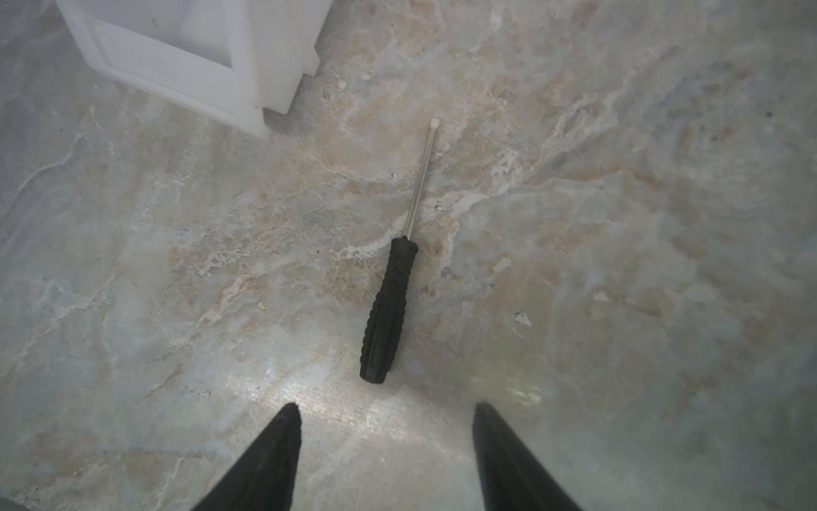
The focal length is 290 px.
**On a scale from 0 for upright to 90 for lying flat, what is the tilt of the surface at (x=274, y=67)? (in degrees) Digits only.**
5

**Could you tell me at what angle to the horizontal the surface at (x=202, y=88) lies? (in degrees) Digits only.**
39

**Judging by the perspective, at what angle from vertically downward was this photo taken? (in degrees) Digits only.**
6

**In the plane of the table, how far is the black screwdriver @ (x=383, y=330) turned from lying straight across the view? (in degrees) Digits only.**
75

